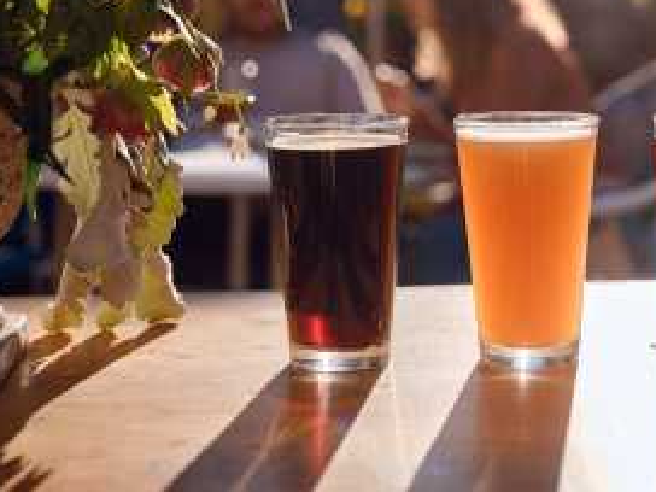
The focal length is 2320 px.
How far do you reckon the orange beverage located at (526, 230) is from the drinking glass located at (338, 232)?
0.11 metres.
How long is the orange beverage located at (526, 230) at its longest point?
0.14 metres.
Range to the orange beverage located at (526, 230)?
1.33 metres.
